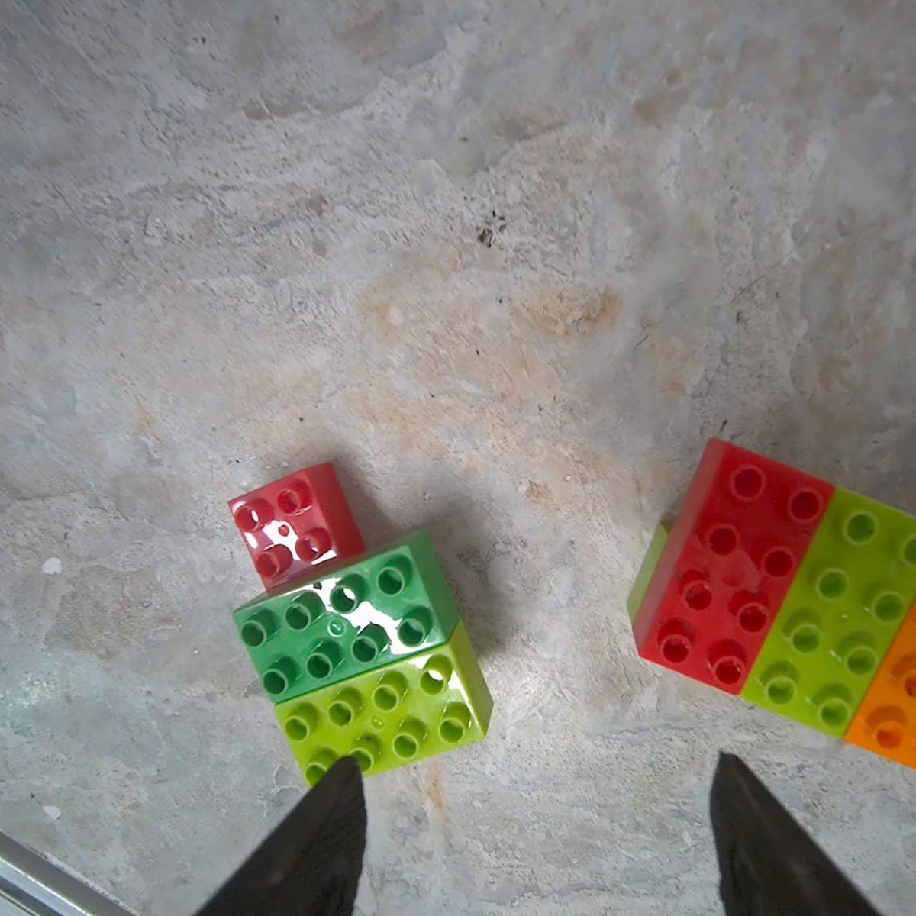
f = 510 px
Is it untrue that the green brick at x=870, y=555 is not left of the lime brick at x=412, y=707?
no
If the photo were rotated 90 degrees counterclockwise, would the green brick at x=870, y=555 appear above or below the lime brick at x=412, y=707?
above
